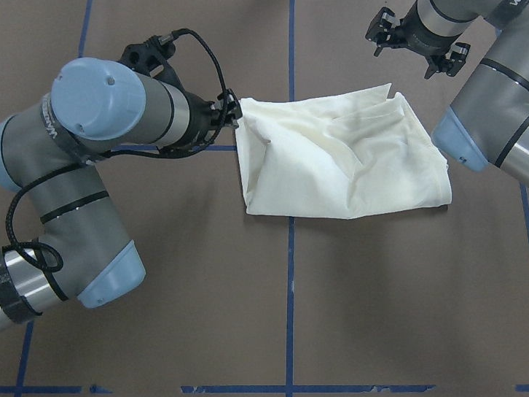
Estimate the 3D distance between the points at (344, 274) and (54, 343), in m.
0.460
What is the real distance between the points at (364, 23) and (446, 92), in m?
0.211
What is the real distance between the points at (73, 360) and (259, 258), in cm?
31.7
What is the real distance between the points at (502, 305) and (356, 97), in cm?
42.2
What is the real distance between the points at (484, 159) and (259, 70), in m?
0.517
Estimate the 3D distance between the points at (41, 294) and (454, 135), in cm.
47.6
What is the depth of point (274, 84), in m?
0.945
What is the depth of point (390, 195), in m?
0.832
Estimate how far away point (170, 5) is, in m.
1.014
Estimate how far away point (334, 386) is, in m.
0.760
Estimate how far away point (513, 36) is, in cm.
54.6
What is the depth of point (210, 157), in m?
0.893
